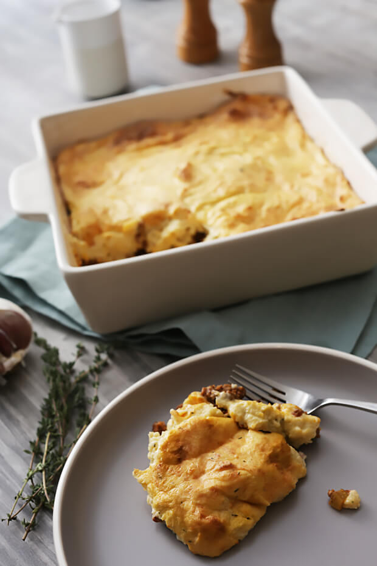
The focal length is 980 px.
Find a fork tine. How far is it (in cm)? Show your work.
Pixel: (258, 384)
Edge pixels: (232, 370), (285, 400)
Size in pixels = sqrt((285 - 232)^2 + (400 - 370)^2) = 61 px
Real size ≈ 3.7 cm
Depth = focal length * real size / size in pixels = 980 * 3.7 / 61 = 59.4 cm
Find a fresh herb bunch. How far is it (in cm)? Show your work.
Pixel: (57, 426)
Edge pixels: (22, 538), (83, 346)
Size in pixels = sqrt((83 - 22)^2 + (538 - 346)^2) = 201 px
Real size ≈ 13.0 cm
Depth = focal length * real size / size in pixels = 980 * 13.0 / 201 = 63.4 cm
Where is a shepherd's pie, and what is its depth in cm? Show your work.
Pixel: (196, 180)
Edge pixels: (65, 202), (325, 156)
Size in pixels = sqrt((325 - 65)^2 + (202 - 156)^2) = 264 px
Real size ≈ 20.2 cm
Depth = focal length * real size / size in pixels = 980 * 20.2 / 264 = 75.0 cm
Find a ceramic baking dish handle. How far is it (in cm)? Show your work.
Pixel: (31, 191)
Edge pixels: (28, 161), (33, 220)
Size in pixels = sqrt((33 - 28)^2 + (220 - 161)^2) = 59 px
Real size ≈ 4.3 cm
Depth = focal length * real size / size in pixels = 980 * 4.3 / 59 = 71.4 cm
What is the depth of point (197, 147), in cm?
78.4
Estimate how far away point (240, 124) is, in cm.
81.1
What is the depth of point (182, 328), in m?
0.674
